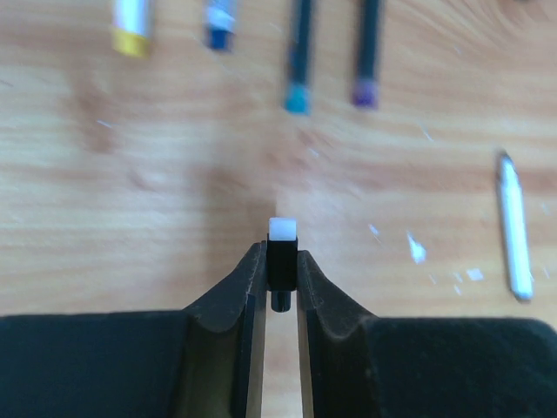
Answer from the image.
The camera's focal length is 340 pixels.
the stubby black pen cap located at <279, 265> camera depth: 14.1 cm
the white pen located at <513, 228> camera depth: 18.2 cm
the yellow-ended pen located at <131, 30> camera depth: 13.0 cm
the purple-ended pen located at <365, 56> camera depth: 15.0 cm
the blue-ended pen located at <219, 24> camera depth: 13.5 cm
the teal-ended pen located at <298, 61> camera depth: 14.6 cm
